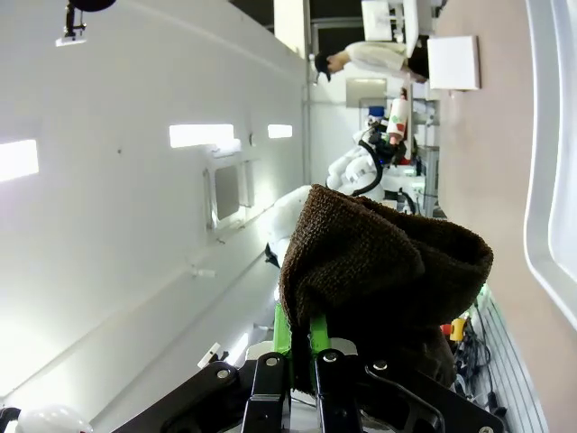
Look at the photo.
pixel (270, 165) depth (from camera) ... 438.6 cm
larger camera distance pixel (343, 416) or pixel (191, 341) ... pixel (191, 341)
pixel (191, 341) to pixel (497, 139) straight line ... 287.3 cm
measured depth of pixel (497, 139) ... 44.5 cm
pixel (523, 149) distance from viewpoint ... 34.3 cm
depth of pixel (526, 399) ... 44.0 cm
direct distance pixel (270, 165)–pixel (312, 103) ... 197.0 cm
